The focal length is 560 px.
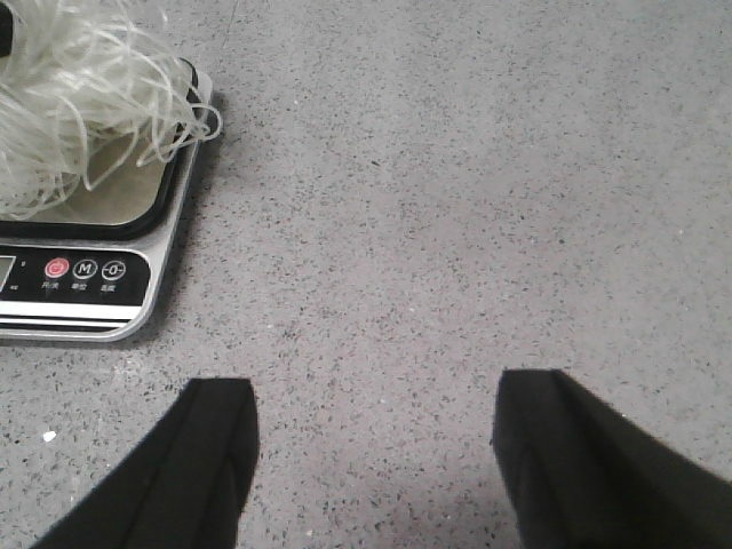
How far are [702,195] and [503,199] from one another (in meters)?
0.128

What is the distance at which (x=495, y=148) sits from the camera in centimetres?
38.4

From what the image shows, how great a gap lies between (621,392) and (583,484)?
0.755 ft

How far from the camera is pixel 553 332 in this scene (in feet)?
0.993

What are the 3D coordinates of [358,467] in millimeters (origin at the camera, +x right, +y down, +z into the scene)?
(-2, 95, 260)

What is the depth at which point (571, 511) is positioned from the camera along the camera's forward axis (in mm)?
74

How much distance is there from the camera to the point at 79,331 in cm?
27.4

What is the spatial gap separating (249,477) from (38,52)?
244 millimetres

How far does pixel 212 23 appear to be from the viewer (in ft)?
1.503

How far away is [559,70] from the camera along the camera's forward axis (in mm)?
435

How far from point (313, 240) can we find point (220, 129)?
112mm

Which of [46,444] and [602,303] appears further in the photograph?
[602,303]

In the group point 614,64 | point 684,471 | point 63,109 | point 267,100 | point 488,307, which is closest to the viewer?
point 684,471

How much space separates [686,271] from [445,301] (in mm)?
143

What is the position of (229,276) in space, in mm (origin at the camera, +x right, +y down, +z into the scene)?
(-75, 8, 318)

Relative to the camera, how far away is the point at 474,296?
0.314 meters

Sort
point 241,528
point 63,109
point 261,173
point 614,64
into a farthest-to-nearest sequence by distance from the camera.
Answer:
point 614,64 → point 261,173 → point 63,109 → point 241,528

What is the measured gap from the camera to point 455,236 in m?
0.339

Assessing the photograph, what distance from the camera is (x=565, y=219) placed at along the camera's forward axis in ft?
1.145

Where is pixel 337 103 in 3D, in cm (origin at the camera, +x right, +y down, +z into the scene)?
(-1.8, -11.4, 40.6)

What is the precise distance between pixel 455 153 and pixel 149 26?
26.9 cm

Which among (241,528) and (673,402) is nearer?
(241,528)
